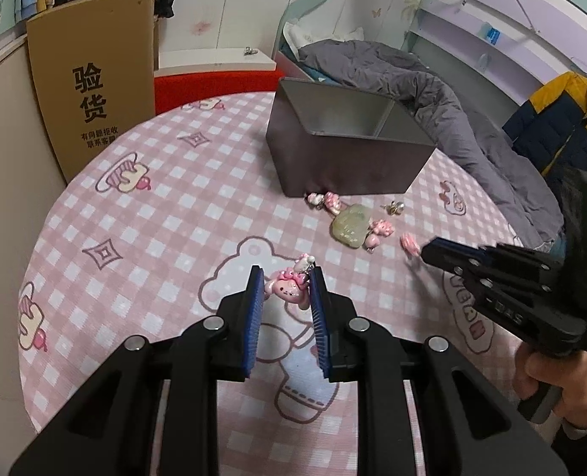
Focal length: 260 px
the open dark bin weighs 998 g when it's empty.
(1) How far is the point at [288, 289] from where the picture was taken? Use a full sentence.
Solution: The distance between the lens and the point at [288, 289] is 12.6 cm.
(2) Distance of the cardboard box at [90, 88] from the lens? Use a full sentence.
Solution: From where the picture was taken, the cardboard box at [90, 88] is about 55.1 cm away.
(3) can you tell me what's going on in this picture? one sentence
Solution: a black gripper is over a small pink and white item on a patterned tablecloth, with an open dark bin, a few little trinkets and a second gripper nearby.
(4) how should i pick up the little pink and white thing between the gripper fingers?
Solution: pinch it gently so you don't squash it or lose your grip.
(5) Camera-to-pink checked tablecloth at [183, 219] range? Use a full sentence.
Solution: The depth of the pink checked tablecloth at [183, 219] is 18.3 cm.
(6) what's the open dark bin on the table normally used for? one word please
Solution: storage
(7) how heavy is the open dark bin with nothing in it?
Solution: 998 g
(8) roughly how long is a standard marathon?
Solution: a marathon is about 42.2 kilometres long.
